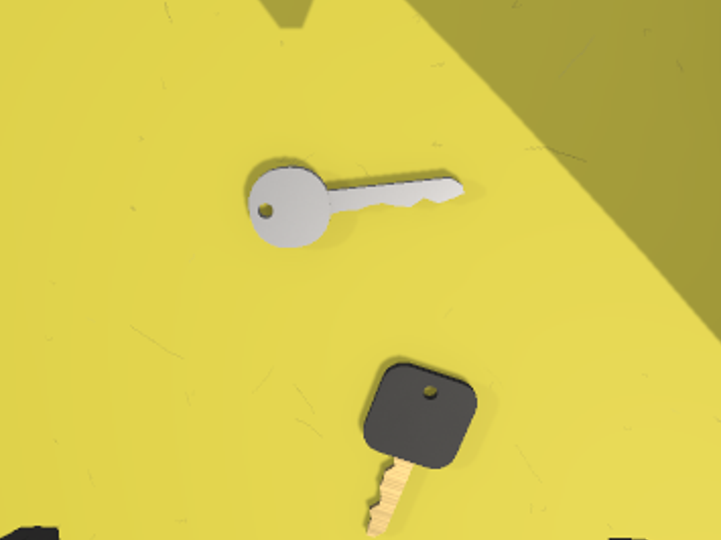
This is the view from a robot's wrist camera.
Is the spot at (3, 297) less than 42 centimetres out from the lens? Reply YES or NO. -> YES.
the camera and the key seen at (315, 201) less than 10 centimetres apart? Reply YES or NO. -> NO.
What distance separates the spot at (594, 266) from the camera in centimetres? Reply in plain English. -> 23 centimetres, roughly.
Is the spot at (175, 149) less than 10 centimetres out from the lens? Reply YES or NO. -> NO.
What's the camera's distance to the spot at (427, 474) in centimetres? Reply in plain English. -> About 24 centimetres.
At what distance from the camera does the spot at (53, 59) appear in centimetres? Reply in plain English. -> 21 centimetres, roughly.
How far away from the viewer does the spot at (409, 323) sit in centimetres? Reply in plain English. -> Estimated at 23 centimetres.
